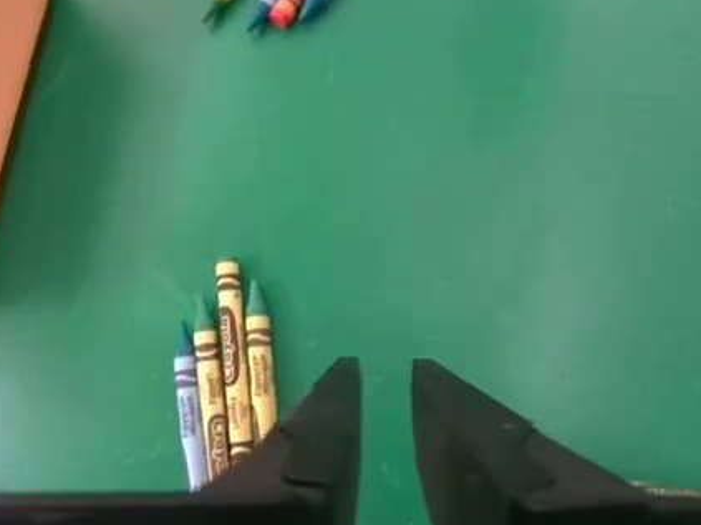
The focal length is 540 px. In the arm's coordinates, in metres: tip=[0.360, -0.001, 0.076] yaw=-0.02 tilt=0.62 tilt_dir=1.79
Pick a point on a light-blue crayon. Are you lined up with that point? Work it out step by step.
Light-blue crayon: pixel (184, 355)
Spot straight below the gripper: (407, 400)
Error right in the picture ~ -0.080 m
Error up in the picture ~ 0.017 m
Picture right, in the arm's axes = (cos(yaw), sin(yaw)) = (cos(-0.02), sin(-0.02)) = (1.000, -0.020)
Picture up, in the arm's axes = (-sin(yaw), cos(yaw)) = (0.020, 1.000)
Move = error right * picture right + error up * picture up = -0.080 * (1.000, -0.020) + 0.017 * (0.020, 1.000) = (-0.080, 0.019) m
Target = tip + move = (0.360, -0.001) + (-0.080, 0.019) = (0.280, 0.018) m
Distance to move = sqrt((-0.080)**2 + 0.019**2) = 0.082 m
Lined up (within 0.02 m)? 0.082 >= 0.02, so no
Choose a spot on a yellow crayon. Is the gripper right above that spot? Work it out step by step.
Yellow crayon: pixel (227, 269)
Spot straight below the gripper: (407, 400)
Error right in the picture ~ -0.064 m
Error up in the picture ~ 0.049 m
Picture right, in the arm's axes = (cos(yaw), sin(yaw)) = (cos(-0.02), sin(-0.02)) = (1.000, -0.020)
Picture up, in the arm's axes = (-sin(yaw), cos(yaw)) = (0.020, 1.000)
Move = error right * picture right + error up * picture up = -0.064 * (1.000, -0.020) + 0.049 * (0.020, 1.000) = (-0.063, 0.050) m
Target = tip + move = (0.360, -0.001) + (-0.063, 0.050) = (0.297, 0.049) m
Distance to move = sqrt((-0.063)**2 + 0.050**2) = 0.080 m
Lined up (within 0.02 m)? 0.080 >= 0.02, so no
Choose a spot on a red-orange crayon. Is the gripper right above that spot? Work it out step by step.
Red-orange crayon: pixel (284, 12)
Spot straight below the gripper: (407, 400)
Error right in the picture ~ -0.043 m
Error up in the picture ~ 0.155 m
Picture right, in the arm's axes = (cos(yaw), sin(yaw)) = (cos(-0.02), sin(-0.02)) = (1.000, -0.020)
Picture up, in the arm's axes = (-sin(yaw), cos(yaw)) = (0.020, 1.000)
Move = error right * picture right + error up * picture up = -0.043 * (1.000, -0.020) + 0.155 * (0.020, 1.000) = (-0.040, 0.156) m
Target = tip + move = (0.360, -0.001) + (-0.040, 0.156) = (0.320, 0.155) m
Distance to move = sqrt((-0.040)**2 + 0.156**2) = 0.161 m
Lined up (within 0.02 m)? 0.161 >= 0.02, so no
